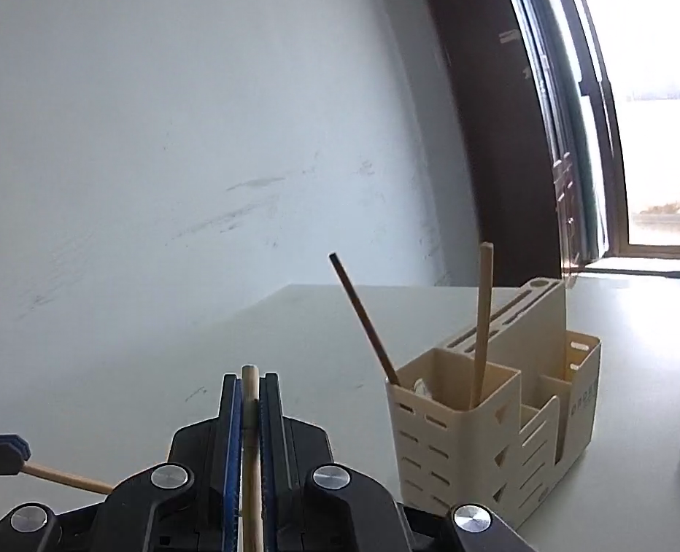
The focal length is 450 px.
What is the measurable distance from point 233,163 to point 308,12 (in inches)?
24.80

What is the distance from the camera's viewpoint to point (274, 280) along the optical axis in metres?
1.19

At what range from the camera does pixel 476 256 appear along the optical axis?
219.2cm

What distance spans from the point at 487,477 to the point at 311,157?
1.15 metres

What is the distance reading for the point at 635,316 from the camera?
1.962 ft

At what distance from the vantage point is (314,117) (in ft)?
4.22

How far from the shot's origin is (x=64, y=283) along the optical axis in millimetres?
747

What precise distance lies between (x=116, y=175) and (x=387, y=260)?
3.289 feet

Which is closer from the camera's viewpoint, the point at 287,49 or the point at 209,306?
the point at 209,306

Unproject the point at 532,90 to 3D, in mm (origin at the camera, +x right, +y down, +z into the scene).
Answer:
(912, -835, 1801)

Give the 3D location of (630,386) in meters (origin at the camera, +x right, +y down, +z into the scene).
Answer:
(0.362, 0.127, 0.452)

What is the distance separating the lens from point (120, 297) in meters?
0.84

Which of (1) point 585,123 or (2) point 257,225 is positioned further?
(1) point 585,123

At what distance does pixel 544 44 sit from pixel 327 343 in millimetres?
2297

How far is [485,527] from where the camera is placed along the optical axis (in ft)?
0.22

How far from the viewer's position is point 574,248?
2380mm

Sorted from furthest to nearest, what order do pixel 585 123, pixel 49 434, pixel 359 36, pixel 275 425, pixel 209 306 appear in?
pixel 585 123 > pixel 359 36 > pixel 209 306 > pixel 49 434 > pixel 275 425

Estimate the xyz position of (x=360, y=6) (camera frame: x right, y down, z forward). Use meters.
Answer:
(0.120, -1.011, 1.481)

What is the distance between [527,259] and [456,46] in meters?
1.09

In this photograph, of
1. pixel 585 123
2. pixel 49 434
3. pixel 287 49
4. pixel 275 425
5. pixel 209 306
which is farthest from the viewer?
pixel 585 123

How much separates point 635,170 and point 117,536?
332.0 cm

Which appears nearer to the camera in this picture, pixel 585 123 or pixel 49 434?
pixel 49 434

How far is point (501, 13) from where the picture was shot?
1.72 meters
